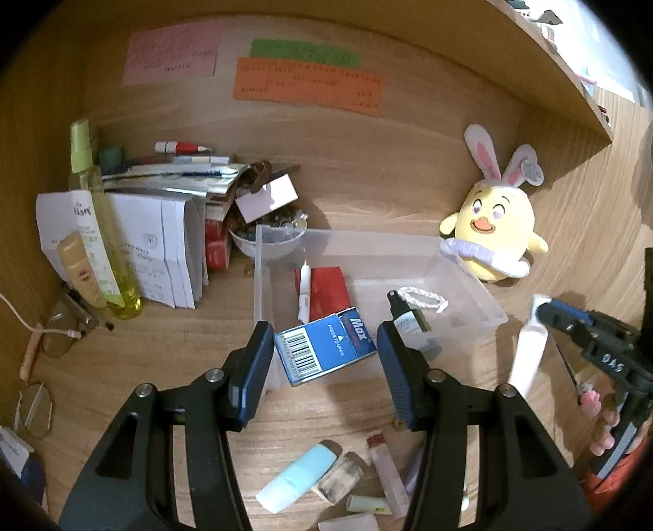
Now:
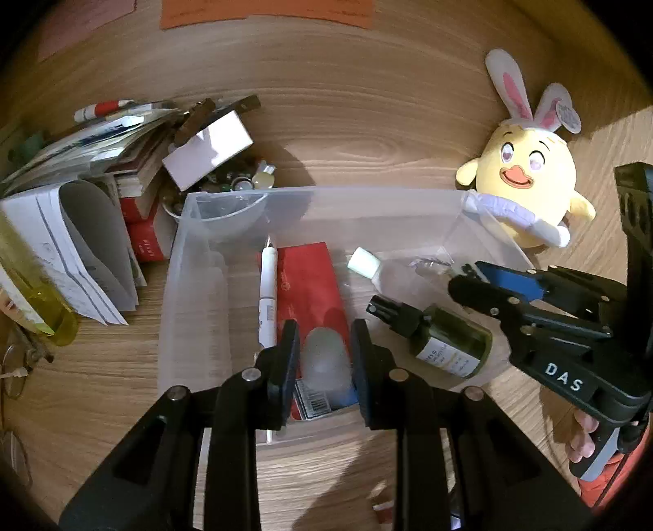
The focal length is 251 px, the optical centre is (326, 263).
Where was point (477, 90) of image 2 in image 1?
[457, 158]
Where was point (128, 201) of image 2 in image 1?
[211, 223]
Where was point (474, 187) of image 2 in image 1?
[453, 235]
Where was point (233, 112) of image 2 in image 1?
[286, 175]
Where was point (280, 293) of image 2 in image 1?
[311, 294]
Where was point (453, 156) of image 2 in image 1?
[437, 211]
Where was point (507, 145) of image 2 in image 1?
[477, 201]
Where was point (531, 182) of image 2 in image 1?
[493, 228]
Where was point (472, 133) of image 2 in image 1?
[453, 192]
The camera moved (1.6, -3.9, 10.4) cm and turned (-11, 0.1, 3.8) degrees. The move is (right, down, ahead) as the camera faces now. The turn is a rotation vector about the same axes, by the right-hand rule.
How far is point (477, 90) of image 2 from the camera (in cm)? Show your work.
Match in image 1: (457, 158)
Lens distortion: too large to triangulate
Depth by eye ≈ 23.3 cm
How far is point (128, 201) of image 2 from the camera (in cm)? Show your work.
Match in image 1: (211, 223)
Lens distortion: too large to triangulate
Depth by eye ≈ 14.2 cm
